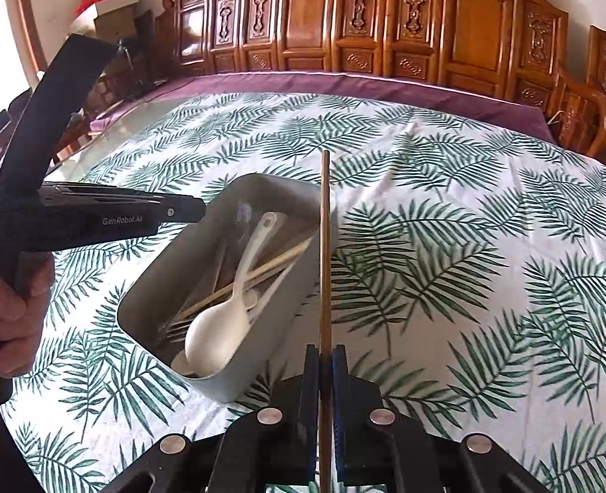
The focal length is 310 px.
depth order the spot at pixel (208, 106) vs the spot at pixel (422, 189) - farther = spot at pixel (208, 106)
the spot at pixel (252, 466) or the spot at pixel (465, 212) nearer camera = spot at pixel (252, 466)
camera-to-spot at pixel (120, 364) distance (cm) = 24.3
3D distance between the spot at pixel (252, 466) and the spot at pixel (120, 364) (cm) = 25.5
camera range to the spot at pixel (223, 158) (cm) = 47.4
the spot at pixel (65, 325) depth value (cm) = 28.2
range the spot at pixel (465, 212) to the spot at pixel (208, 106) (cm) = 62.2
